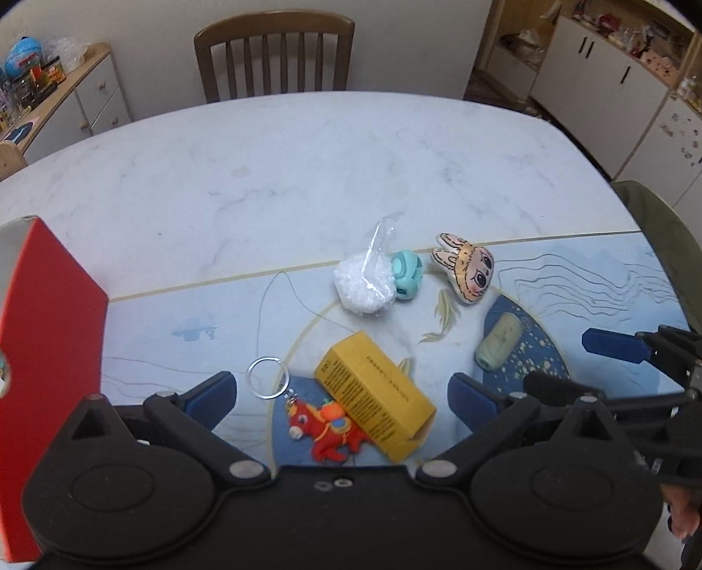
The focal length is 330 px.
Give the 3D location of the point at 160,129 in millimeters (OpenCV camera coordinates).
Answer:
(-247, -228, 345)

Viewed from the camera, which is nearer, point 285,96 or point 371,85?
point 285,96

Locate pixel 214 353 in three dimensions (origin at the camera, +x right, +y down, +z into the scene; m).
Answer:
(-0.092, 0.038, 0.217)

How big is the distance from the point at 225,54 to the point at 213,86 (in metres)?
0.106

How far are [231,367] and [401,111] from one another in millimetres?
385

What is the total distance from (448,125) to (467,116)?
2.32 inches

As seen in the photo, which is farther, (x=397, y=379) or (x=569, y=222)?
(x=569, y=222)

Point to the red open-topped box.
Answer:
(48,333)

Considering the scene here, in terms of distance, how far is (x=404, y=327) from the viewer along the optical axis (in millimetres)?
239

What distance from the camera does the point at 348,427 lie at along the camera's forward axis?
0.613 ft

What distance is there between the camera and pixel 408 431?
0.548 ft

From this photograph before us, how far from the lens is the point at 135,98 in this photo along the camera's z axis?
771mm

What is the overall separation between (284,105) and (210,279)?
0.917 feet

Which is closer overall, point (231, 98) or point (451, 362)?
point (451, 362)

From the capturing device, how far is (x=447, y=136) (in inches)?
14.64

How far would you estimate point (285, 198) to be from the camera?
0.292 metres

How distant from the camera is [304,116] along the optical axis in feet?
1.197

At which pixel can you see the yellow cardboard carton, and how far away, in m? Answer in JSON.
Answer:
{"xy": [373, 401], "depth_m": 0.176}

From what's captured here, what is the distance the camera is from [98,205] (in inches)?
10.92
